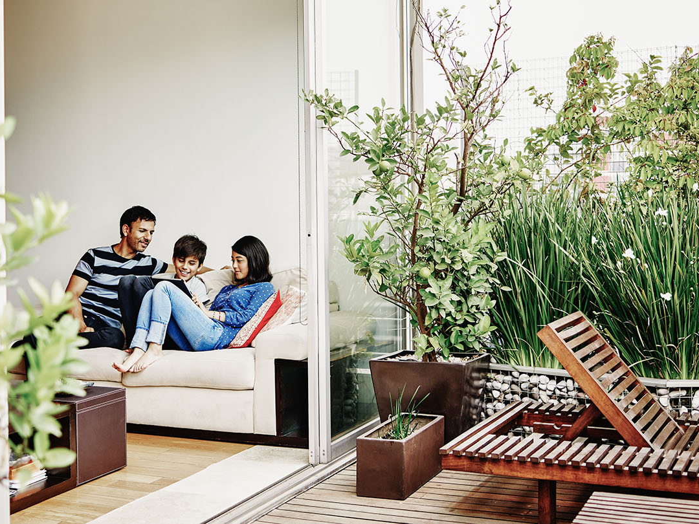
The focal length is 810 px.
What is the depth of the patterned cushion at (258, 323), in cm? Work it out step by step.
Endpoints: (279, 292), (230, 348)
Actual span ≈ 42.3 cm
Span in pixels = √((279 − 230)² + (348 − 292)²) = 74 px
Distance from the camera = focal length × actual span ÷ span in pixels = 810 × 42.3 ÷ 74 = 463.0 cm
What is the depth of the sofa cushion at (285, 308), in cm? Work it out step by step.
Endpoints: (293, 286), (263, 331)
Actual span ≈ 30.6 cm
Span in pixels = √((293 − 263)² + (331 − 286)²) = 54 px
Distance from the camera = focal length × actual span ÷ span in pixels = 810 × 30.6 ÷ 54 = 459.0 cm
